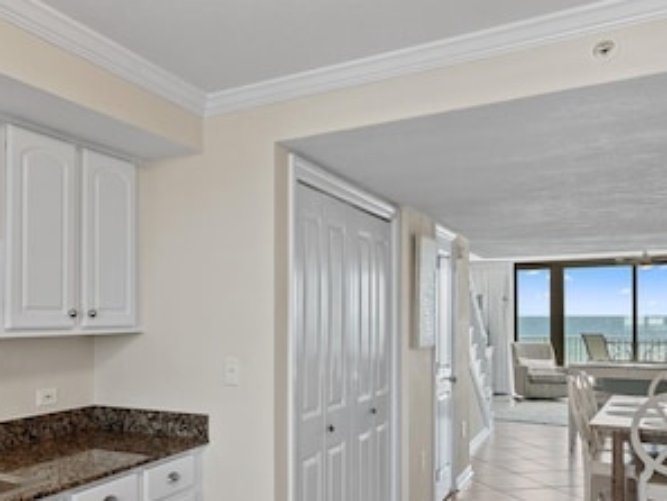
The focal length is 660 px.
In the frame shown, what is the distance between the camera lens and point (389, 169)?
10.9 ft

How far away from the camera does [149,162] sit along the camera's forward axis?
2946 millimetres

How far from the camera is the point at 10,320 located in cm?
219

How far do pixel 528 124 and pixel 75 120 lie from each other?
5.49 ft

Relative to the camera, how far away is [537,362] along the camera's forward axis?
1075cm

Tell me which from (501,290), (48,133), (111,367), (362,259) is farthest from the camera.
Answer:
(501,290)

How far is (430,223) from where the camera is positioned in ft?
16.4

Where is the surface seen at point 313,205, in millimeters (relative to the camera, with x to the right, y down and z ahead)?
(-112, -201, 3145)

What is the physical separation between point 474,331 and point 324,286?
572 cm

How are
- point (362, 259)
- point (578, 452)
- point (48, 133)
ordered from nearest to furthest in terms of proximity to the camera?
point (48, 133), point (362, 259), point (578, 452)

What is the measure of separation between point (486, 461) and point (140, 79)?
537 centimetres

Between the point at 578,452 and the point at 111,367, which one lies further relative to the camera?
the point at 578,452

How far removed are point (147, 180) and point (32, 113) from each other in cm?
78

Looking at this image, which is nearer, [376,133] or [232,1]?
[232,1]

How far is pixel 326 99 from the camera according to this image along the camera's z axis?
2666 millimetres

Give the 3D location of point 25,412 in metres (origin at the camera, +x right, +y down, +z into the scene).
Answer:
(-1.31, 0.69, 2.59)

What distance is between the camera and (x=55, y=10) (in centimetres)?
201

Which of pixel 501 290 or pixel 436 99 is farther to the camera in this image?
pixel 501 290

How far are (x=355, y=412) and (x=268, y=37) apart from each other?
6.69 feet

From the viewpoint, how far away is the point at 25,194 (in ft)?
7.50

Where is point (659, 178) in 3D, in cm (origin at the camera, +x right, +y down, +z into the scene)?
(172, -37, 401)

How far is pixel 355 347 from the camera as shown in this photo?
3570mm

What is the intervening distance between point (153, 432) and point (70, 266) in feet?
2.86
